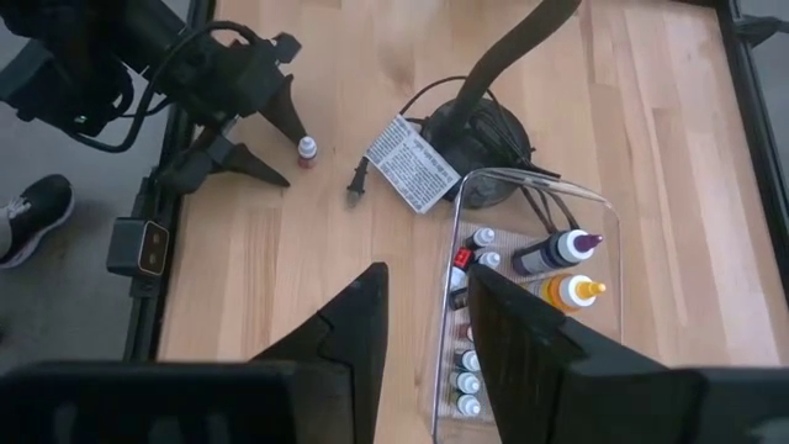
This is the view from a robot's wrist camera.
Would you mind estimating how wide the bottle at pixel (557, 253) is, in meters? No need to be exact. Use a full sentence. The bottle at pixel (557, 253) is approximately 0.03 m in width.
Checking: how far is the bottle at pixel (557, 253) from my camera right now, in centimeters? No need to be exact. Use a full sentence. The bottle at pixel (557, 253) lies at roughly 37 cm from the camera.
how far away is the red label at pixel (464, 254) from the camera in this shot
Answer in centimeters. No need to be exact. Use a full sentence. The camera is separated from the red label at pixel (464, 254) by 42 cm.
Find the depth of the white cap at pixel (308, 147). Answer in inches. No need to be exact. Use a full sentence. Measured from the camera, the white cap at pixel (308, 147) is 16 in away.
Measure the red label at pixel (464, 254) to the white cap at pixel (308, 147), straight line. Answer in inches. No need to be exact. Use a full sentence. From the red label at pixel (464, 254) to the white cap at pixel (308, 147) it is 8 in.
